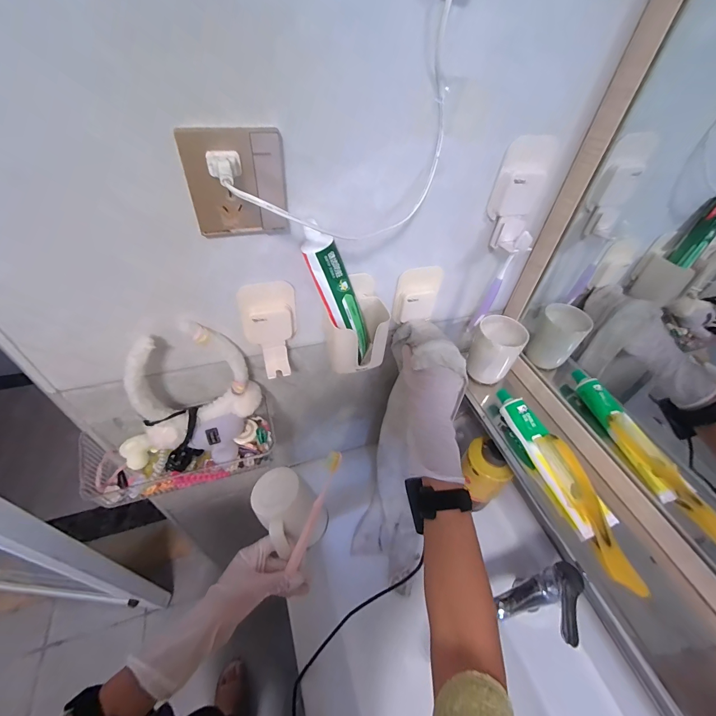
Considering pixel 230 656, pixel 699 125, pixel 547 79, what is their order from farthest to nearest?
1. pixel 230 656
2. pixel 699 125
3. pixel 547 79

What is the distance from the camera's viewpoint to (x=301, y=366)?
520 mm

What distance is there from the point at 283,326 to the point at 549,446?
15.63 inches

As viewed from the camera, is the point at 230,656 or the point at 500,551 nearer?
the point at 500,551

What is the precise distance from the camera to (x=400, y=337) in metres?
0.514

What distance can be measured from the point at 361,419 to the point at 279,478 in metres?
0.250

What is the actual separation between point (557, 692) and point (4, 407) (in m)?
2.576

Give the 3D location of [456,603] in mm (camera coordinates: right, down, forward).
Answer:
(101, 252, 349)

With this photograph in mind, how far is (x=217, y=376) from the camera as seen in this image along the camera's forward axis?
1.616 feet

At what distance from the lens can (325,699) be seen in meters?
0.508

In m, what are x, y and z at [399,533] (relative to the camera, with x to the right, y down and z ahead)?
(0.086, 0.362, 0.703)

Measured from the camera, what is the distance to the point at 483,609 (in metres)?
0.343

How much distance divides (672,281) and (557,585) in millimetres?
533

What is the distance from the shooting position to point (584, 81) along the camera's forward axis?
354 mm

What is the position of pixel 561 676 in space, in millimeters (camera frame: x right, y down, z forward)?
(314, 492, 525)

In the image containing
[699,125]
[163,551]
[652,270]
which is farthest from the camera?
[163,551]

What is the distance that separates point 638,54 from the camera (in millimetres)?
336

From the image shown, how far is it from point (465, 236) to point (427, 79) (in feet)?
0.602

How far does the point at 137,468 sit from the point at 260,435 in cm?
17.5

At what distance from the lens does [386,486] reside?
0.671m

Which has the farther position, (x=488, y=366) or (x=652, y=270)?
(x=652, y=270)

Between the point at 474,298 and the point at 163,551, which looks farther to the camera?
the point at 163,551

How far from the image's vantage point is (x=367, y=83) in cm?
30.2
